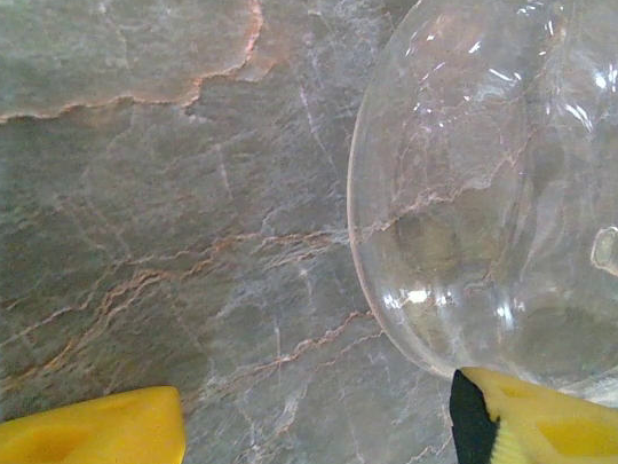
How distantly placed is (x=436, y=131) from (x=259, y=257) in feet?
0.202

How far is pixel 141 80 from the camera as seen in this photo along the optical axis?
0.256 feet

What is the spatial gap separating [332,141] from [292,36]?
24 mm

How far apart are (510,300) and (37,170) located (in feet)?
0.482

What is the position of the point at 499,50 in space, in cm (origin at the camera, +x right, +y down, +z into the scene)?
(5.7, -5.4, 13.3)

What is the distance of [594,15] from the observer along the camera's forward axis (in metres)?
0.162

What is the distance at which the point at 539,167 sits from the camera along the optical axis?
155 mm

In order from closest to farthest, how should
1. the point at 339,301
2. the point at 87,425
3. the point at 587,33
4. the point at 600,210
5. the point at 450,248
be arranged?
the point at 87,425, the point at 339,301, the point at 450,248, the point at 587,33, the point at 600,210

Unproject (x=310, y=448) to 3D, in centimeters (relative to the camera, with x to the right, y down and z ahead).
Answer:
(0.0, 5.6, 11.6)

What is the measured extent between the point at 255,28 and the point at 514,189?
102 mm

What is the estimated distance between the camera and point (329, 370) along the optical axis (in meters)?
0.115

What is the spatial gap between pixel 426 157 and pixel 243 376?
2.88 inches

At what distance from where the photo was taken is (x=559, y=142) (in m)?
0.160

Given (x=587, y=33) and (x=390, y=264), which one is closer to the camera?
(x=390, y=264)

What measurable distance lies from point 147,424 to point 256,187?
0.159ft

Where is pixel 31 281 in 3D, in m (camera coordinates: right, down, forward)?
(-0.046, 0.008, 0.074)

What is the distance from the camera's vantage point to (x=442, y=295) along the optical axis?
0.445ft

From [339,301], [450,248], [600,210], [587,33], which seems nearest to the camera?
[339,301]

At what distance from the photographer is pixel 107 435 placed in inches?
2.63

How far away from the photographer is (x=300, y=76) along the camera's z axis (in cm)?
9.5

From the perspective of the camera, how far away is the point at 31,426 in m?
0.070

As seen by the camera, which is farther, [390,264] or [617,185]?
[617,185]

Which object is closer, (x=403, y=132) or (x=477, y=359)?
(x=403, y=132)
